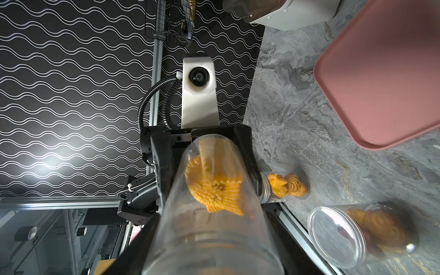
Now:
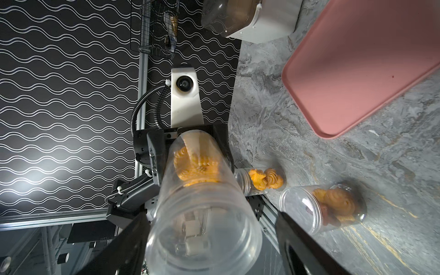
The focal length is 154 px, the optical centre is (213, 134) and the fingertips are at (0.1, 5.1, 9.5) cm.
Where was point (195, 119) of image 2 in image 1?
[211, 118]
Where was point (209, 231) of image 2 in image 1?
out of view
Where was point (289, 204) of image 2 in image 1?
[321, 226]
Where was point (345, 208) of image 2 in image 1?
[392, 237]
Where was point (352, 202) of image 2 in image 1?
[402, 231]
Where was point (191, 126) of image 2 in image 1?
[208, 128]
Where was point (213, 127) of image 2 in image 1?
[234, 130]
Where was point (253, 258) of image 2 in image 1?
out of view
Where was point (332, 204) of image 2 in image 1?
[375, 231]
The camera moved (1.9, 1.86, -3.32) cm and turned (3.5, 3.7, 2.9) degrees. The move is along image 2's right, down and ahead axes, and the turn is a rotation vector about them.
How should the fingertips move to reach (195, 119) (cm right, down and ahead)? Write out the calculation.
Same point in image 1: (211, 118)
Lens distortion: small
With the camera's turn undone = (211, 118) rotated by (-3.5, -3.7, -2.9) degrees = (200, 128)
Parallax in y = 128 − 119 = 9 px, too small to triangulate
Depth ≈ 22.0 cm
Right of the camera = (x − centre x) × depth / focal length = (195 − 213) × 22.0 / 154 = -2.6 cm
Down from the camera = (y − centre y) × depth / focal length = (119 − 134) × 22.0 / 154 = -2.1 cm
Offset = (right, down, depth) − fingertips = (-2.6, -2.1, 22.0) − (0.1, 5.1, 9.5) = (-2.7, -7.2, 12.5) cm
Between the fingers? no
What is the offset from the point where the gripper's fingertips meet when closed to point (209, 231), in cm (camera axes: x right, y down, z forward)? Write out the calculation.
Same point in image 1: out of view, so can't triangulate
Depth ≈ 8.6 cm
Right of the camera ≈ -0.2 cm
Down from the camera ≈ 5.0 cm
Offset = (right, down, depth) − fingertips = (-0.2, 5.0, 8.6) − (0.1, 5.1, 9.5) = (-0.3, -0.1, -0.9) cm
Between the fingers? yes
